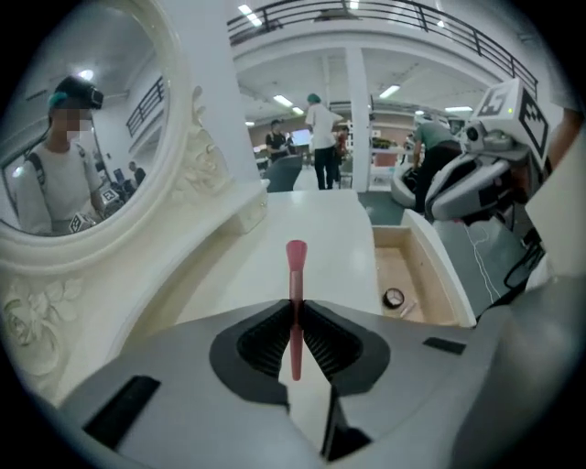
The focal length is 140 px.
From the camera's viewpoint, is the spot at pixel [221, 194] closer in than the spot at pixel [300, 302]? Write 1 for yes and 0 for no.
0

Guess how far the spot at pixel [242, 260] is from the lens. Measure in centimeters.
Approx. 28.2cm.

dist the spot at pixel [299, 194] to the drawer located at [399, 264]? Measure in centimeters.
Approx. 42.7cm.

Given the spot at pixel [330, 238] and the drawer located at [399, 264], return the one closer to the camera.
The spot at pixel [330, 238].

Depth to the spot at pixel [320, 204], please. Measure in centimeters.
Approx. 43.4cm.

Kindly provide the distance between the spot at pixel [330, 238] and the spot at pixel [242, 260]. Measure in centimeters.
Approx. 19.7cm.

